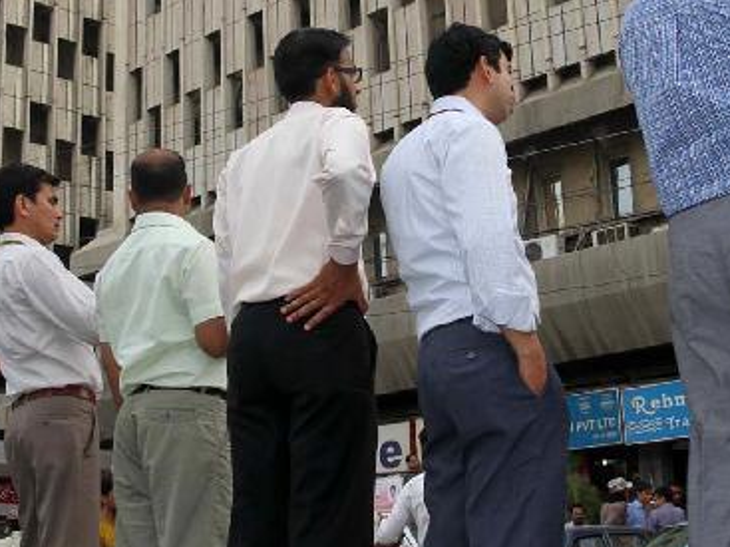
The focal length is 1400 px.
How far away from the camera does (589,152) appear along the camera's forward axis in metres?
27.7

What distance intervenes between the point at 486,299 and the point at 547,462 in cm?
43

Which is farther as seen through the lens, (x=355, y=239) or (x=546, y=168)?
(x=546, y=168)

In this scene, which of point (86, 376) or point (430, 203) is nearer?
point (430, 203)

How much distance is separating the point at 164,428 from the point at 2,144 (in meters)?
43.1

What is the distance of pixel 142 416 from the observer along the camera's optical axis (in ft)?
14.7

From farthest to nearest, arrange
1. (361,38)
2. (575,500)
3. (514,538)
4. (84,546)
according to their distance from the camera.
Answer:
(361,38), (575,500), (84,546), (514,538)

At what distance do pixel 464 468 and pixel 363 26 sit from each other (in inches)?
1187

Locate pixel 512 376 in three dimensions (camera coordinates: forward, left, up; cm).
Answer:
(356, -37, -26)

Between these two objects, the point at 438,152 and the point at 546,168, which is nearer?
the point at 438,152

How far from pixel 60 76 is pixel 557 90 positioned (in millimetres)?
25157

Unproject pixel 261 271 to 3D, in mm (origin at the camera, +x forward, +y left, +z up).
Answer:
(4084, 304, 6)

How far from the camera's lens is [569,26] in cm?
2823

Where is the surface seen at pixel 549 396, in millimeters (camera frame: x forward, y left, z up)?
(3590, -465, -309)

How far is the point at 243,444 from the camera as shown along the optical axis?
402 cm

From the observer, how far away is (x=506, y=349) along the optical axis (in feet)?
11.7

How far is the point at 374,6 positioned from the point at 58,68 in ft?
62.3

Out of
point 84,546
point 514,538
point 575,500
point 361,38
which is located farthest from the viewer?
point 361,38

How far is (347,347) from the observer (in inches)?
154

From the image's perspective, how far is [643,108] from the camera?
10.8ft

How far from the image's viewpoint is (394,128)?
105 feet

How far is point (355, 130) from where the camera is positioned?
401 cm

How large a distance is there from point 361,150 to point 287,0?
1268 inches
